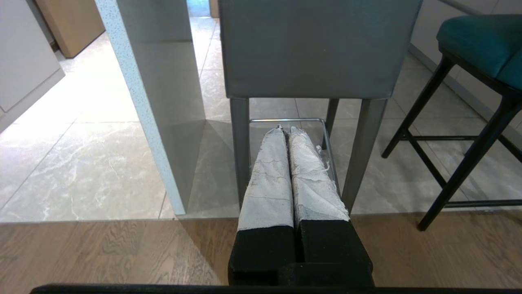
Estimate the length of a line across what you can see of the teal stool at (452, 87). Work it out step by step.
Real span ~ 59.5 cm
Opposite edges: (452, 18), (452, 207)
Span in pixels = 207 - 18 = 189 px
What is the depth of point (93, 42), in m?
2.172
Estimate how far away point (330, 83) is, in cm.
57.0
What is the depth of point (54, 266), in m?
0.839
